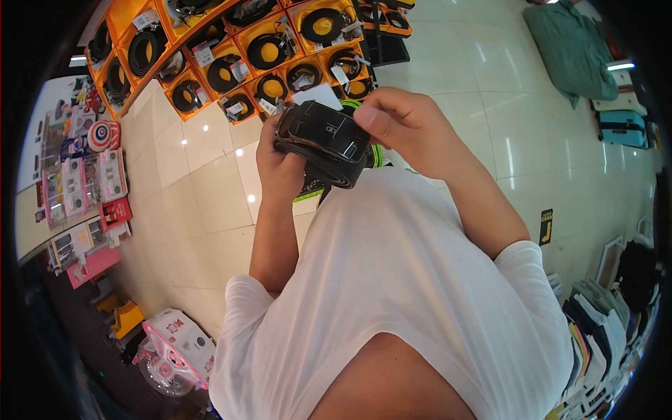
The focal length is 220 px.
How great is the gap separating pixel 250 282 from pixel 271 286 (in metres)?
0.06

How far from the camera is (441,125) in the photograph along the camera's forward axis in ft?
0.53

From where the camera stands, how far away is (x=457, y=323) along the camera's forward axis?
0.15 meters

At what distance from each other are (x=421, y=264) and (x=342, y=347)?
0.11 metres

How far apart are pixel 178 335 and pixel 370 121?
316.9 centimetres

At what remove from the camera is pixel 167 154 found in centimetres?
157.7

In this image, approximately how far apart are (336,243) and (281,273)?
141 mm

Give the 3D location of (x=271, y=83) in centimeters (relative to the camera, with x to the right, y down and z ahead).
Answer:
(-28.2, -52.6, 67.1)

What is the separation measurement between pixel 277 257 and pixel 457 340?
10.82 inches

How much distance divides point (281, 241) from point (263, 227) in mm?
36

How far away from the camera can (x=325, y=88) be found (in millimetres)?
253

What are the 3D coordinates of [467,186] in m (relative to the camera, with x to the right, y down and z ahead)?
(0.128, -0.034, 0.195)

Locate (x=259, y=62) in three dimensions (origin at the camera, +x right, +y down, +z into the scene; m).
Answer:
(-0.228, -0.425, 0.433)

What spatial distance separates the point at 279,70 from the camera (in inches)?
24.34

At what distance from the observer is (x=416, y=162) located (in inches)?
6.96

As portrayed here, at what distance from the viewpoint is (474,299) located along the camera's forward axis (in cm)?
16.2

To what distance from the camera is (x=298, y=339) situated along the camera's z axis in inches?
6.96

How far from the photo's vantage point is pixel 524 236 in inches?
9.04
